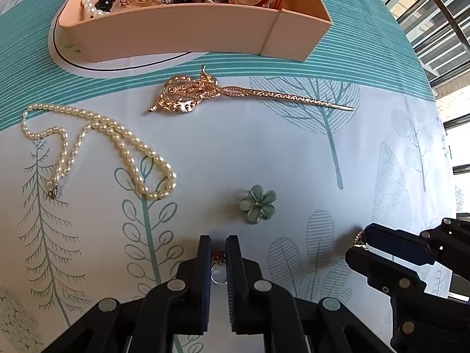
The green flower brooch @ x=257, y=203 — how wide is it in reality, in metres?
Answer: 0.019 m
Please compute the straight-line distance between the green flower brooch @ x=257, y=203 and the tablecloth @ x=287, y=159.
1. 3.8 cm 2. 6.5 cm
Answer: 1. 3.8 cm
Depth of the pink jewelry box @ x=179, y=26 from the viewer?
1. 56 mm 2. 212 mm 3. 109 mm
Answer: 3. 109 mm
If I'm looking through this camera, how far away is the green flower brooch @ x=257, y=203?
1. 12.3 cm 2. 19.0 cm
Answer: 1. 12.3 cm
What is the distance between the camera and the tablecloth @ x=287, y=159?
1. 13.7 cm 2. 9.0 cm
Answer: 1. 13.7 cm
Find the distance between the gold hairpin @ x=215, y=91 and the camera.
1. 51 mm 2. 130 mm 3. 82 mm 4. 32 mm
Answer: 2. 130 mm
